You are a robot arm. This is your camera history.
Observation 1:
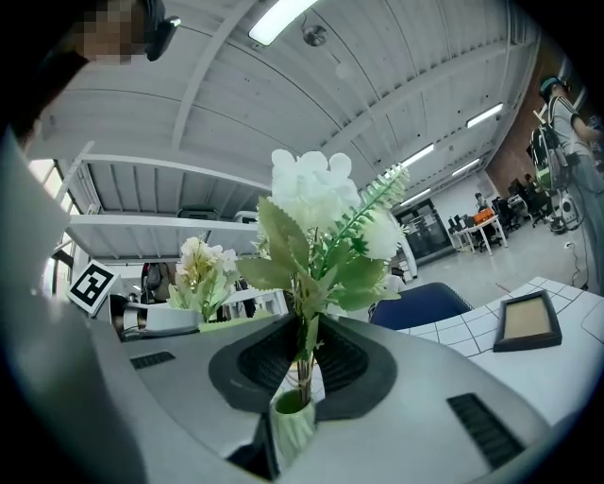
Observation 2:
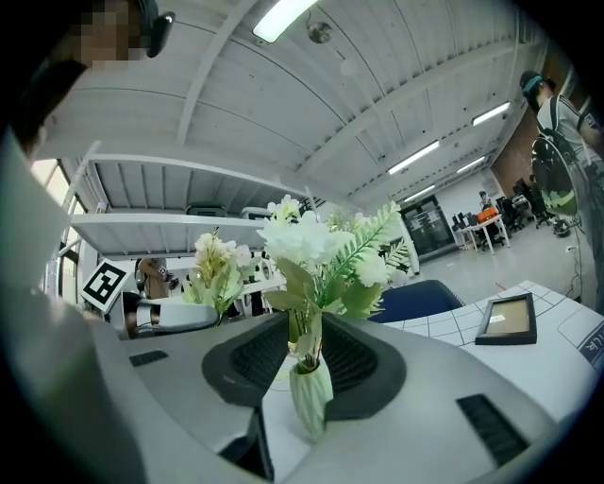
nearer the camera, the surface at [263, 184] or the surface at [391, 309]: The surface at [391, 309].
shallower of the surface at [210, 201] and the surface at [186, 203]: The surface at [210, 201].
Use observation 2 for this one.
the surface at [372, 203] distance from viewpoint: 15 ft.
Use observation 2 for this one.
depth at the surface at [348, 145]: 7 ft.
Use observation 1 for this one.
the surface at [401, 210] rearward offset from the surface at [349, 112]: 10 ft.
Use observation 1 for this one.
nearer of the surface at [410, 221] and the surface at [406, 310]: The surface at [406, 310].
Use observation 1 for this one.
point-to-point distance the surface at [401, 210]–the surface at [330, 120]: 15 ft.
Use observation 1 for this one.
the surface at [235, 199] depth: 4 ft.
